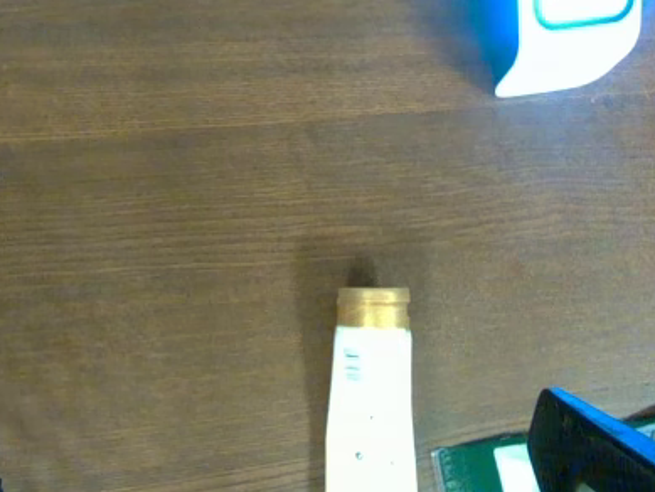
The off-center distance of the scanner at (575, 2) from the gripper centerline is 0.207 meters to the right.
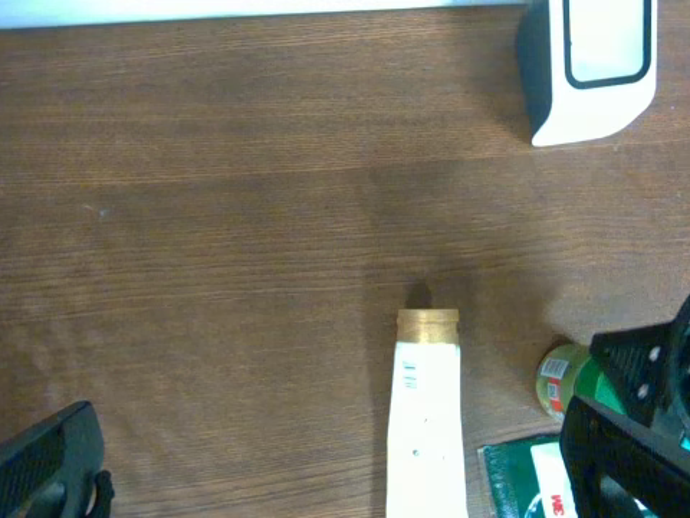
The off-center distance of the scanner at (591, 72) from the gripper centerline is 0.201 meters to the right.
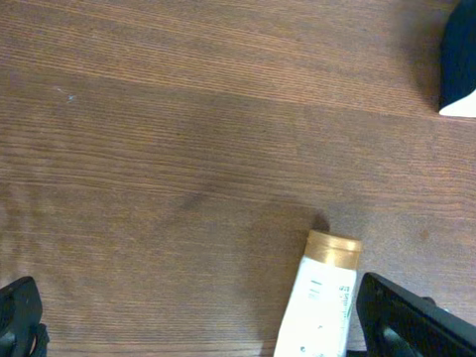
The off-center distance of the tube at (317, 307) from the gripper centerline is 0.105 meters to the right.
